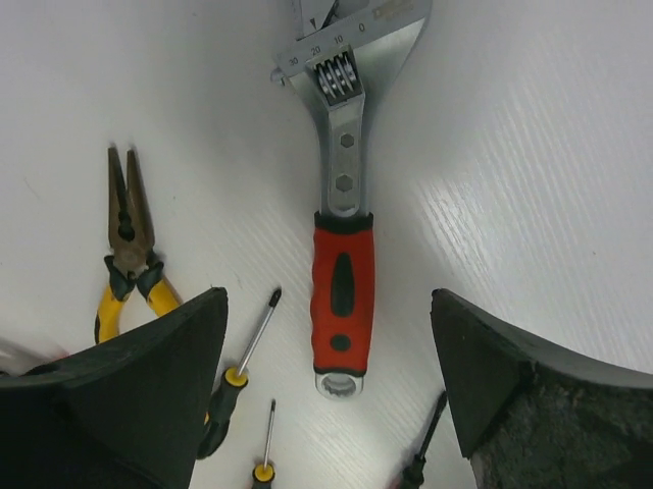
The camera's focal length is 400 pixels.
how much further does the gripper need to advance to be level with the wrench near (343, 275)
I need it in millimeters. around 41 millimeters
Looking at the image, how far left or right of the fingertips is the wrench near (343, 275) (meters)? 0.011 meters right
